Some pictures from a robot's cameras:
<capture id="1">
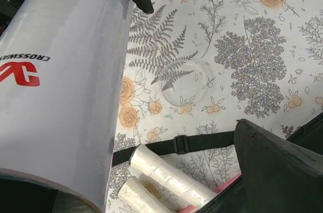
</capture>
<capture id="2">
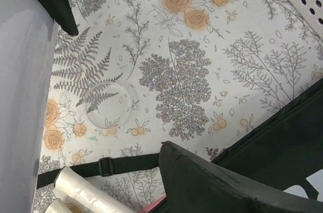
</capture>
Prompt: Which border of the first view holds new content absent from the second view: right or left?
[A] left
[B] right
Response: A

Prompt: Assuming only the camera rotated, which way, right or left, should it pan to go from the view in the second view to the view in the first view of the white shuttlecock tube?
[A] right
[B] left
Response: B

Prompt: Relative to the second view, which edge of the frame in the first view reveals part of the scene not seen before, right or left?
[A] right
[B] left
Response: B

